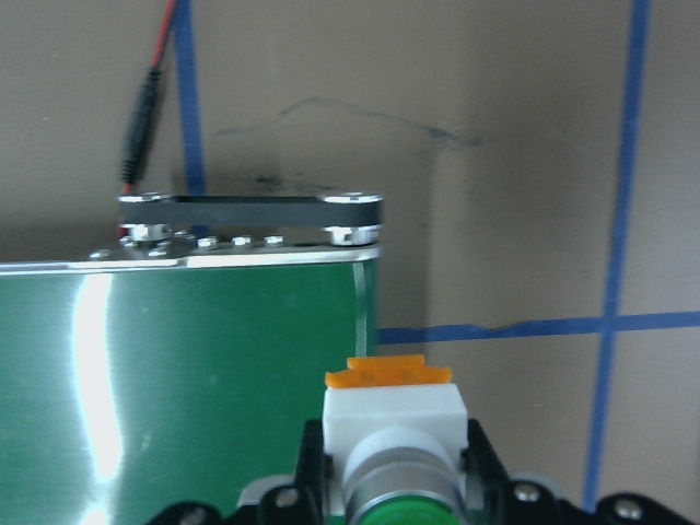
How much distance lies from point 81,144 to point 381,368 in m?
0.204

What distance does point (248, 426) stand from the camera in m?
0.234

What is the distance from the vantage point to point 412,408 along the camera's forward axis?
14.2cm

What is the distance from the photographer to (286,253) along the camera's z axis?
0.215 m

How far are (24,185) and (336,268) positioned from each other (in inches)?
7.05

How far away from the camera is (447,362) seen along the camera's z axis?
0.306 meters

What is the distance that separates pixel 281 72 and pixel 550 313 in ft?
0.675

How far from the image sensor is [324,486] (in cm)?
13.1

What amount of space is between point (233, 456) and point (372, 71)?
204 millimetres

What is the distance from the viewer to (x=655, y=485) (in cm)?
33.7

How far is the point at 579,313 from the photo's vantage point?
0.304 m

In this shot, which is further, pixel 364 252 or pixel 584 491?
pixel 584 491

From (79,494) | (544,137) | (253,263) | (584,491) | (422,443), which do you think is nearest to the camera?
(422,443)

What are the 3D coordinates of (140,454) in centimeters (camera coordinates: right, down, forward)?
(-10.0, 9.0, 23.5)

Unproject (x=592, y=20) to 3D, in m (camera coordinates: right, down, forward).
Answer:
(0.125, -0.127, 0.265)

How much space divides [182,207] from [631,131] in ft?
0.793

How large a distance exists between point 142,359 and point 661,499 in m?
0.344

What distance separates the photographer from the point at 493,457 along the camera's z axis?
0.429ft

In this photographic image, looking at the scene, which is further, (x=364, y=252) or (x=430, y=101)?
(x=430, y=101)

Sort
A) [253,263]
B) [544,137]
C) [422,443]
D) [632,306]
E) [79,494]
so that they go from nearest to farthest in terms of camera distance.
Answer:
[422,443] < [253,263] < [79,494] < [544,137] < [632,306]

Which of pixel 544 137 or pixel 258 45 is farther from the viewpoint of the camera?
pixel 544 137

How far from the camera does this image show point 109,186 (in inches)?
10.62

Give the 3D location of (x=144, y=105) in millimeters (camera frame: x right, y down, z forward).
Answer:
(-105, -78, 254)
